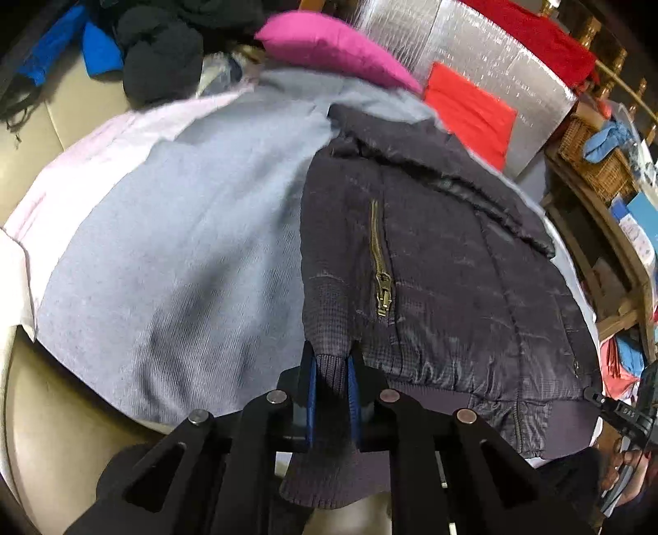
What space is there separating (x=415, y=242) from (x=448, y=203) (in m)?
0.143

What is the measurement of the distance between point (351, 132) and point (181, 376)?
350 mm

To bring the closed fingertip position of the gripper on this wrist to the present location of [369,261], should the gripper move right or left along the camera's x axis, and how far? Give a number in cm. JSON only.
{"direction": "right", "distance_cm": 3.3}

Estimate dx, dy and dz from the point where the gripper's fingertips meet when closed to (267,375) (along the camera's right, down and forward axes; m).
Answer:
(-0.039, 0.025, 0.025)

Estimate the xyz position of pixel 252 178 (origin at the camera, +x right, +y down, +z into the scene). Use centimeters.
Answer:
(-7.8, -11.0, 23.8)

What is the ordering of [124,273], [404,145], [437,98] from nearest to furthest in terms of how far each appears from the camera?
[124,273], [404,145], [437,98]

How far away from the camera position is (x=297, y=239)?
8.52 inches

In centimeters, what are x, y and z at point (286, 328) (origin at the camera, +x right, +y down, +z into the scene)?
(-2.9, 3.1, 17.5)

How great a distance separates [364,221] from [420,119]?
51.1cm

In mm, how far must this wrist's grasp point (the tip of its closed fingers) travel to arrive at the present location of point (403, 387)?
66

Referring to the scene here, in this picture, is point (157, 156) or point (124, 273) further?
point (157, 156)

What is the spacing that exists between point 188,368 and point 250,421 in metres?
0.101

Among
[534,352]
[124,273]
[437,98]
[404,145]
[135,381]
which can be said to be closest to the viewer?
[135,381]

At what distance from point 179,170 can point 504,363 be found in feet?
1.279

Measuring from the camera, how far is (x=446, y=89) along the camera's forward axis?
65.2 centimetres

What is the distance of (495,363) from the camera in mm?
182

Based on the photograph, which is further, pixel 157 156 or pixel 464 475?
pixel 157 156

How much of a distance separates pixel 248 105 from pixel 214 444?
518mm

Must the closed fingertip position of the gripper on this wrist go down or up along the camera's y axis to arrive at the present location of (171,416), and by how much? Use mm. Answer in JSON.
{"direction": "down", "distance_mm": 55}

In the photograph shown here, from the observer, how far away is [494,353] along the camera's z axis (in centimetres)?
18.7

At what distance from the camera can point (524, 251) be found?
347 millimetres

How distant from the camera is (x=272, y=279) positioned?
0.189m

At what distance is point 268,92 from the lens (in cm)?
43.8

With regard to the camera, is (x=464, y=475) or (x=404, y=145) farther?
(x=404, y=145)

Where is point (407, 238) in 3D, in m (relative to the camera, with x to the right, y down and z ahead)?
(0.078, -0.046, 0.238)

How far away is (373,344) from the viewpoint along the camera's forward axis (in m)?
0.164

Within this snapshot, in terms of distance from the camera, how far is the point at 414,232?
0.819 ft
